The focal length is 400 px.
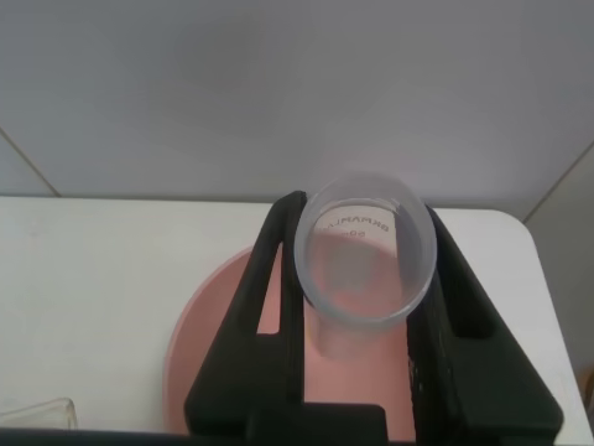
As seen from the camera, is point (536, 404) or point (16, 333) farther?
point (16, 333)

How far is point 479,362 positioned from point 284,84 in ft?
0.652

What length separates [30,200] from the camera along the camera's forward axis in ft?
1.086

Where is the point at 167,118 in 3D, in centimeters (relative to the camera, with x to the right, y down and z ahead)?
(-8.1, -6.6, 25.8)

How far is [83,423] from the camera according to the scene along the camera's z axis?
245mm

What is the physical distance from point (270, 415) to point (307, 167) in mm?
243

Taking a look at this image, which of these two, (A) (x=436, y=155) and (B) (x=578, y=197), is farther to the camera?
(B) (x=578, y=197)

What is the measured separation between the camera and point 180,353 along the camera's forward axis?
0.643 ft

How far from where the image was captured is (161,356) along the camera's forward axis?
0.265 meters

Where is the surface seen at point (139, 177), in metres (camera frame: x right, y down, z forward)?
(-0.119, -0.034, 0.311)

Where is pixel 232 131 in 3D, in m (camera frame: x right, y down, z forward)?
(-0.042, -0.060, 0.267)

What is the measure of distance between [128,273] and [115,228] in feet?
0.136

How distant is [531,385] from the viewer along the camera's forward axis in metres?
0.065

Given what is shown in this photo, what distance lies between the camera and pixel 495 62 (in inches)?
8.54

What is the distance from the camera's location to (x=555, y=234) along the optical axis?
369mm

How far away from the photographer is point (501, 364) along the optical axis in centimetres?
6.9

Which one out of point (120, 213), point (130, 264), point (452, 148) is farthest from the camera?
point (120, 213)

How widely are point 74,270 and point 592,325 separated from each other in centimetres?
68.6

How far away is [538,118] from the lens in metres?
0.249

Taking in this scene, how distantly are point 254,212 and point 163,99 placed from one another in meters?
0.111

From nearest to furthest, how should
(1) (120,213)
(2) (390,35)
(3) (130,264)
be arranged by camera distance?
(2) (390,35) < (3) (130,264) < (1) (120,213)

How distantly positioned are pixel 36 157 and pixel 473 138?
30.7 cm

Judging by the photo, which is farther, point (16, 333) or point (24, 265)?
point (24, 265)
